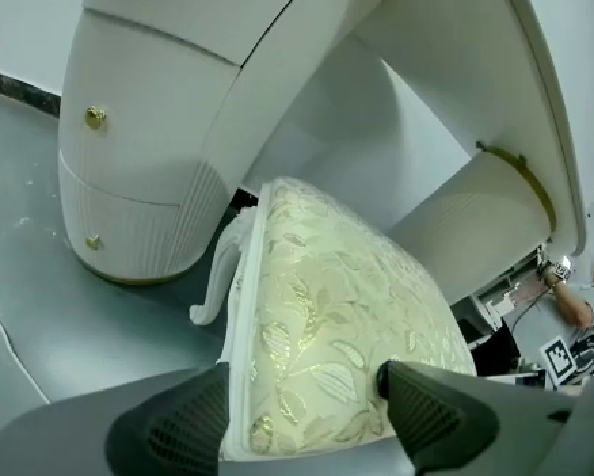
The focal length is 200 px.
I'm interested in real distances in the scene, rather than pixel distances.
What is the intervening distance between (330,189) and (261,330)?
2.418 feet

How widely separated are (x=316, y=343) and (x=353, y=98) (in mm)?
683

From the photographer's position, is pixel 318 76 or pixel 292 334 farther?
pixel 318 76

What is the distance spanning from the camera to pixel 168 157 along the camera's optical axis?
20.5cm

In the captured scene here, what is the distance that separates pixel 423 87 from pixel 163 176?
0.625 m

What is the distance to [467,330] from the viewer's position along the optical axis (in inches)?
29.98

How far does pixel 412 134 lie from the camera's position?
60.4 centimetres

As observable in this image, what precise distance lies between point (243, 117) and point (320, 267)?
0.208m

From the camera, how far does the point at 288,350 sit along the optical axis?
0.086 m

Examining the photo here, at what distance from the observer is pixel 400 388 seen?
0.069 m

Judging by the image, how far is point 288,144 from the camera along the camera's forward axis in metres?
0.668

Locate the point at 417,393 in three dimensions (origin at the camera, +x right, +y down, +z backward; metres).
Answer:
(0.046, 0.060, -0.058)

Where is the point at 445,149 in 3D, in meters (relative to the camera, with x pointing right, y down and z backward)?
(0.532, -0.335, -0.622)

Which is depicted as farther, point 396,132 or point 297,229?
point 396,132

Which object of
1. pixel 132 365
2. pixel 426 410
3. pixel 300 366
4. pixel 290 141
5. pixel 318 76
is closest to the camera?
pixel 426 410

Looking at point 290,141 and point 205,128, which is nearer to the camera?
point 205,128

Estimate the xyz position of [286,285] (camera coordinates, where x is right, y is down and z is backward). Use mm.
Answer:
(-5, 24, -102)

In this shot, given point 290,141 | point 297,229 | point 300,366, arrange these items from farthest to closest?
point 290,141 > point 297,229 > point 300,366

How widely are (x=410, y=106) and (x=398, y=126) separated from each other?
76mm

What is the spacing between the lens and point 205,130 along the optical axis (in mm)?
206

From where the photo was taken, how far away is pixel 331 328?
95mm

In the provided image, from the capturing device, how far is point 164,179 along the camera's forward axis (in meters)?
0.221

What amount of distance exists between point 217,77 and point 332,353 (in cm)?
24.2
